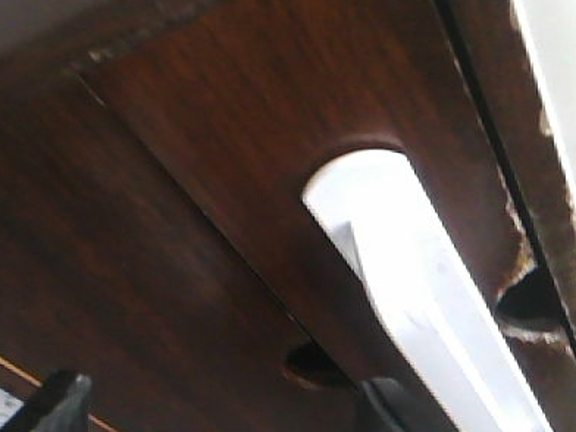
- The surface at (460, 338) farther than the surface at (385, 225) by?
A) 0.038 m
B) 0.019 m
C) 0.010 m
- A
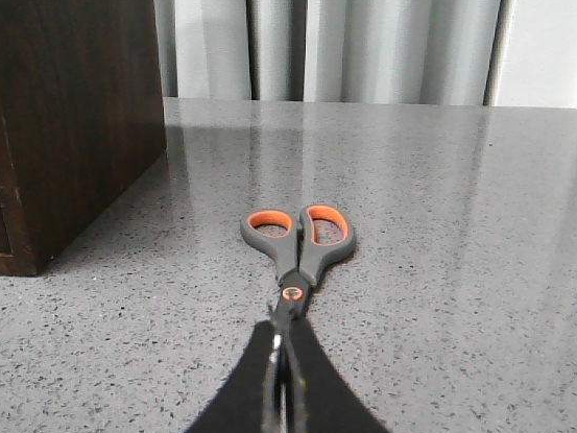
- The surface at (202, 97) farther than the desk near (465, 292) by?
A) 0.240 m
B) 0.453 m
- B
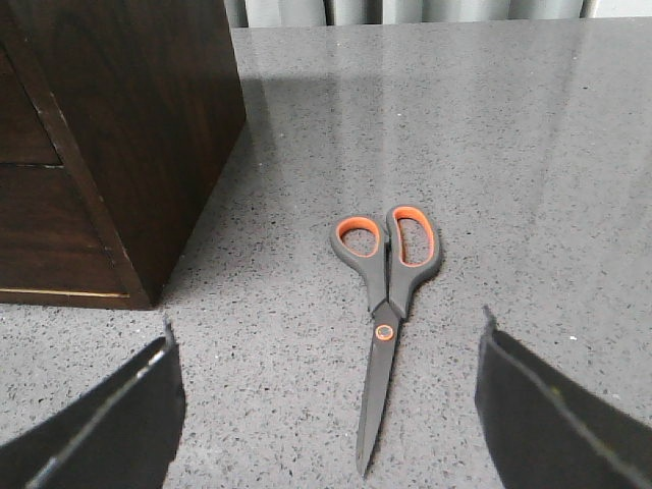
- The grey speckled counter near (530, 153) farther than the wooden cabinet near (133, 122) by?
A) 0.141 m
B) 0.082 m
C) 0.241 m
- A
